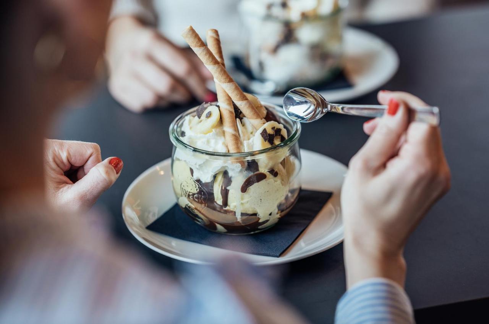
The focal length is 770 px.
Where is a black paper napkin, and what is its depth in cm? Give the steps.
Pixel: (250, 241)
Edges: (146, 228), (314, 216)
Size in the image = √((314 - 146)² + (228 - 216)²) = 168 px
Real size ≈ 13.9 cm
Distance from the camera = focal length · real size / size in the image = 770 · 13.9 / 168 = 63.7 cm
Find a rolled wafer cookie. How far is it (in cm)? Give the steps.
Pixel: (224, 98)
Edges: (211, 29), (235, 152)
Size in the image = √((235 - 211)² + (152 - 29)²) = 125 px
Real size ≈ 10.1 cm
Distance from the camera = focal length · real size / size in the image = 770 · 10.1 / 125 = 62.2 cm
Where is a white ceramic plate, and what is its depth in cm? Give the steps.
Pixel: (163, 198)
Edges: (124, 218), (339, 210)
Size in the image = √((339 - 124)² + (218 - 210)²) = 215 px
Real size ≈ 18.4 cm
Distance from the camera = focal length · real size / size in the image = 770 · 18.4 / 215 = 65.9 cm
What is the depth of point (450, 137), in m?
0.778
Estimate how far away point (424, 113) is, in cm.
52.2
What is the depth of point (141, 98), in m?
0.864
